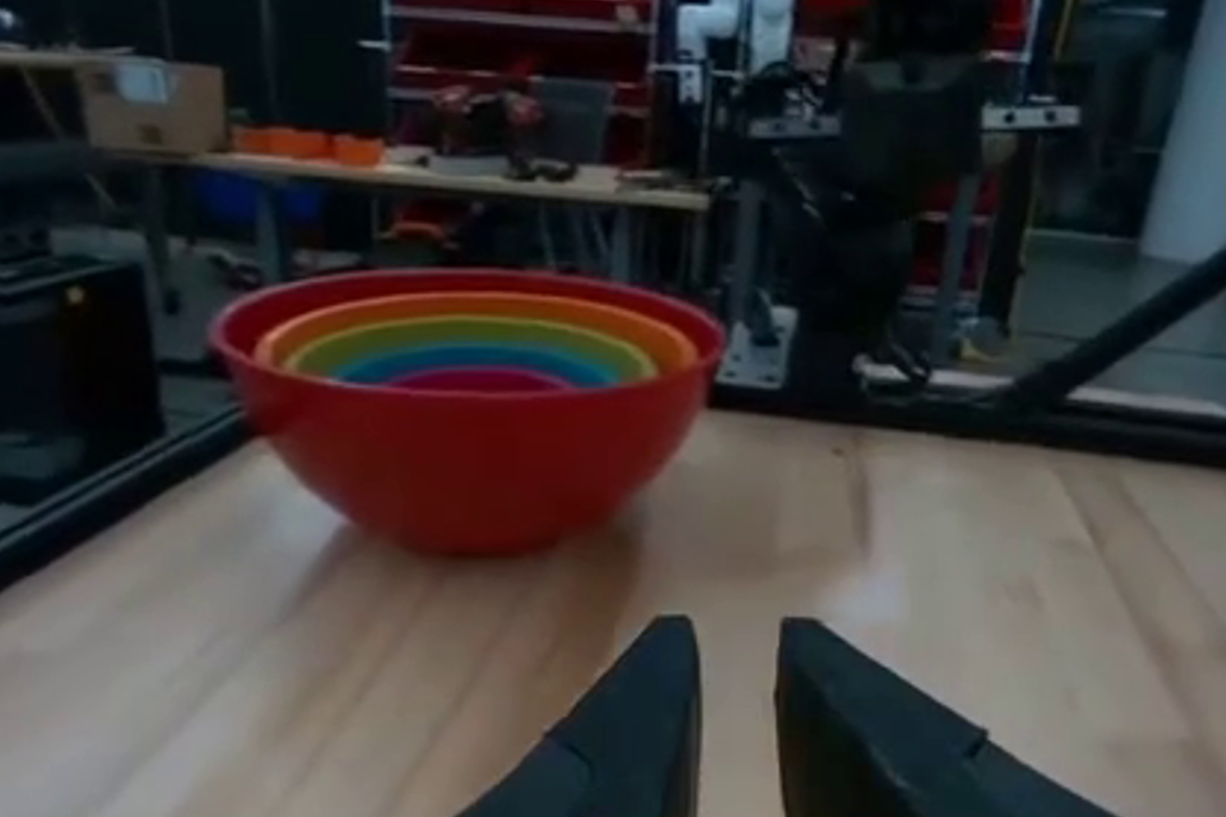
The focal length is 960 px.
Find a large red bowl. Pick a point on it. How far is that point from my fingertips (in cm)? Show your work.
Where the fingertips would meet: at (757, 670), depth ≈ 11.0 cm
Large red bowl: at (474, 474), depth ≈ 41.2 cm
Forward = object depth − fingertip depth = 41.2 − 11.0 = 30.2 cm
Right of the fingertips ≈ -9.4 cm
Down from the fingertips ≈ -3.2 cm
Total distance = √(forward² + right² + down²) = √(30.2² + (-9.4)² + (-3.2)²) = 31.8 cm
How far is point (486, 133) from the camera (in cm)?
295.0
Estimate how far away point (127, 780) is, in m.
0.33
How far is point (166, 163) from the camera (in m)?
2.87
